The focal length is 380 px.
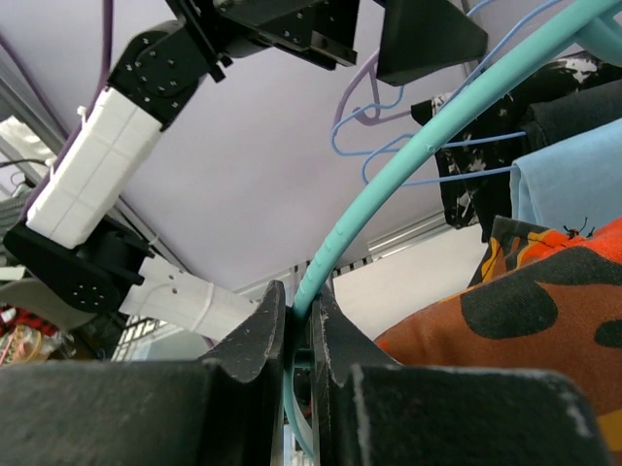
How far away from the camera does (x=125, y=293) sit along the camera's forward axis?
16.37 inches

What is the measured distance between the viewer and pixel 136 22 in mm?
579

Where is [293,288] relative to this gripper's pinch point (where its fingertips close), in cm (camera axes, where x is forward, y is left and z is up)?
(65.4, 3.4, -9.1)

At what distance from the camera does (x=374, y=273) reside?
73.5 centimetres

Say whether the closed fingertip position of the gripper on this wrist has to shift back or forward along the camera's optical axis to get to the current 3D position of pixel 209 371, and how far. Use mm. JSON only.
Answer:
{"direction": "back", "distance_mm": 107}

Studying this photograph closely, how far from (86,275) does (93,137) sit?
146 mm

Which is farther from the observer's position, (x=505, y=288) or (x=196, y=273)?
(x=196, y=273)

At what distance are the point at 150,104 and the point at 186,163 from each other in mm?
409

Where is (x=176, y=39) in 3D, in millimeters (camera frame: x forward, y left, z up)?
(279, 99, 146)

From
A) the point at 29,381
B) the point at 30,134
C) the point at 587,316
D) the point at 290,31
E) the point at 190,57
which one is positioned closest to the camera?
the point at 29,381

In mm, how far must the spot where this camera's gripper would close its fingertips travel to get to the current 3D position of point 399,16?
191

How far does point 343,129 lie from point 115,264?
444 mm

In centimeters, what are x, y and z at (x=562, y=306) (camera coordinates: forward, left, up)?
(12.8, -8.5, -2.4)

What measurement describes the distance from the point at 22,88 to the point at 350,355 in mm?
747

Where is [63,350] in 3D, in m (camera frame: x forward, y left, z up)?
(2.202, 1.446, -0.672)

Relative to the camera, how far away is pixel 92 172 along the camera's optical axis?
1.133ft

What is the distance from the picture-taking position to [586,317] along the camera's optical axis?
12.5 cm

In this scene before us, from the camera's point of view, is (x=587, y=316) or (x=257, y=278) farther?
(x=257, y=278)

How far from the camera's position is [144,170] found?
706 mm

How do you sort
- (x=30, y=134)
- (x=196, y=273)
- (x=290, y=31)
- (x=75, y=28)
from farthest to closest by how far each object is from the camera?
(x=196, y=273) → (x=30, y=134) → (x=75, y=28) → (x=290, y=31)

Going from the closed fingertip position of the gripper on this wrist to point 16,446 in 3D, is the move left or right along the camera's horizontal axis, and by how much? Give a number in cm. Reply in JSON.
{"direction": "left", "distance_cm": 2.0}

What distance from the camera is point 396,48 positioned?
241mm

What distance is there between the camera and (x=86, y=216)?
14.57 inches

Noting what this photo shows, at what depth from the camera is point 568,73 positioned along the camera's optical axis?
1.254 feet

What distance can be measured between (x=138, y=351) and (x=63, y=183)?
0.645 meters

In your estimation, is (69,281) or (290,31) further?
(69,281)

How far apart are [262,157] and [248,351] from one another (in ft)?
2.141
